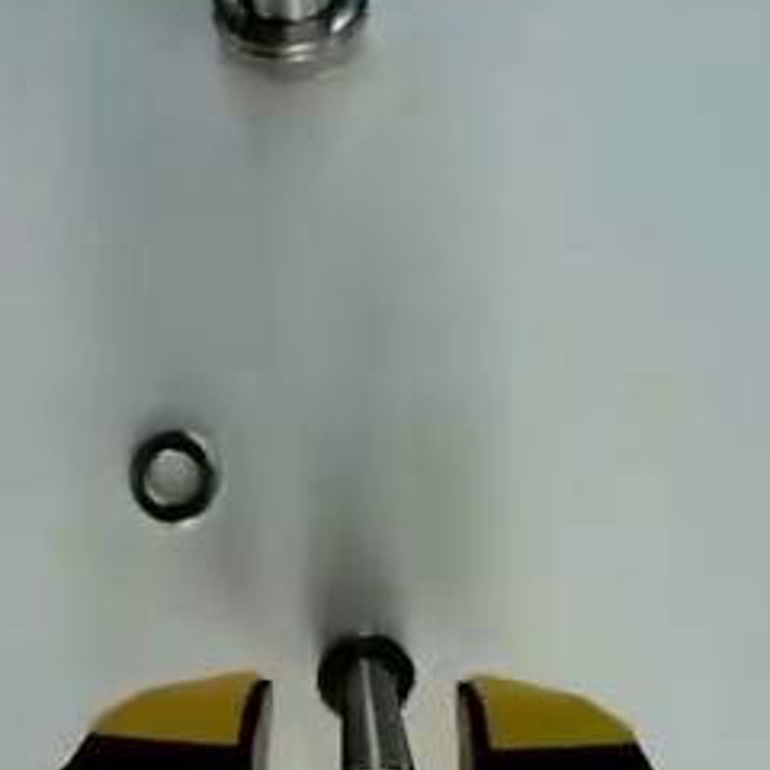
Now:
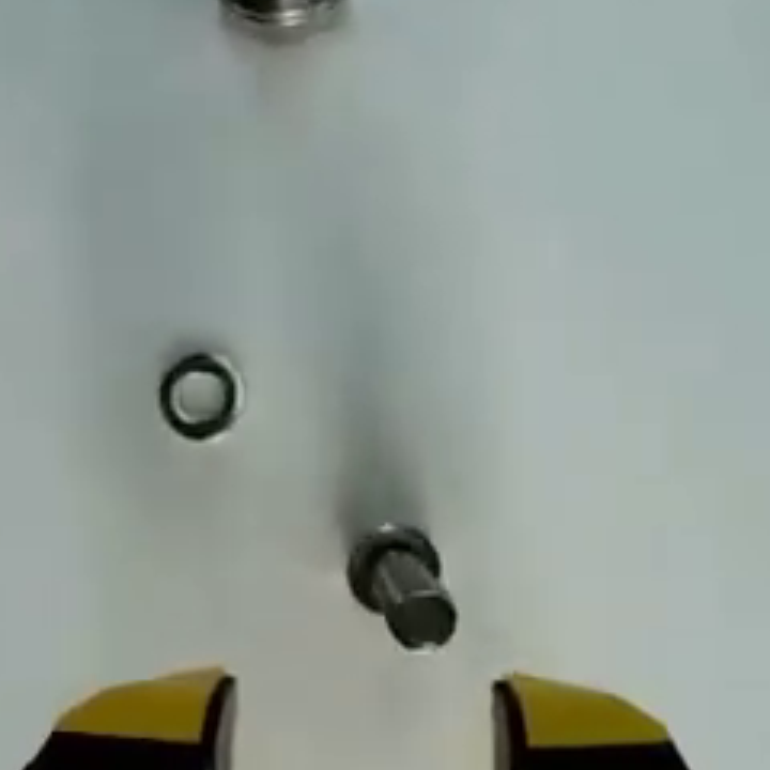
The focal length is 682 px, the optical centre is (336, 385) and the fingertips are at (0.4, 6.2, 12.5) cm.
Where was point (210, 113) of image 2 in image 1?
[202, 154]
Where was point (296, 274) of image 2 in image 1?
[286, 341]
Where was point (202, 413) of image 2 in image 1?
[175, 495]
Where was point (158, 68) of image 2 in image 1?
[150, 100]
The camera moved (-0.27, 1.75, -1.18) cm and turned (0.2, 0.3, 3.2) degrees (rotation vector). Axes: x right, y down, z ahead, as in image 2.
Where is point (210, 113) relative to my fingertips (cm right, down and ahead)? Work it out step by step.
In image 1: (202, 154)
Lens distortion: too large to triangulate
Estimated depth ≈ 15.9 cm
Right of the camera ≈ -3.2 cm
Down from the camera ≈ -6.8 cm
From the fingertips = (right, down, depth) - fingertips = (-3.2, -6.8, 15.9) - (0.4, 6.2, 12.5) = (-3.6, -13.0, 3.4) cm
Between the fingers? no
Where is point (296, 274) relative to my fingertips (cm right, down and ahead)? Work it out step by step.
In image 1: (286, 341)
Lens distortion: small
Without the rotation = (286, 341) rotated by (-0.2, -0.3, -3.2) degrees = (280, 346)
Disparity in y = 346 - 274 = 72 px
Pixels from centre = 346 - 385 = -39 px
Depth = (focal length × move down - pixels from centre × move ahead) / disparity = (682 × 1.75 - (-39) × (-1.18)) / 72 = (1193.5 - 46.02) / 72 = 1147.48 / 72 = 15.9 cm
Right of the camera = (x - centre x) × depth / focal length = (296 - 336) × 15.9 / 682 = -0.9 cm
Down from the camera = (y - centre y) × depth / focal length = (274 - 385) × 15.9 / 682 = -2.6 cm
From the fingertips = (right, down, depth) - fingertips = (-0.9, -2.6, 15.9) - (0.4, 6.2, 12.5) = (-1.3, -8.8, 3.4) cm
Between the fingers? no
